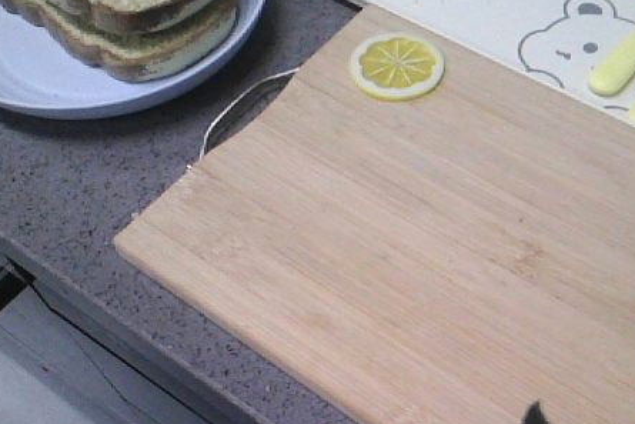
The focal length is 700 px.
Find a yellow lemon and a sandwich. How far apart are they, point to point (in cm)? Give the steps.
Yellow lemon: pixel (394, 66), depth: about 43.6 cm
Sandwich: pixel (141, 26), depth: about 42.6 cm
Offset in the image plane: about 15.4 cm
Depth offset = 43.6 - 42.6 = 1.0 cm
Straight-line distance = sqrt(offset in the image plane^2 + depth offset^2) = sqrt(15.4^2 + 1.0^2) = 15.4 cm
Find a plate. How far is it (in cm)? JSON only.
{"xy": [4, 59], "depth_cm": 46.7}
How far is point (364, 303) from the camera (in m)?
0.358
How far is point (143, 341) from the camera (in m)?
0.375
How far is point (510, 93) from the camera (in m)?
0.428
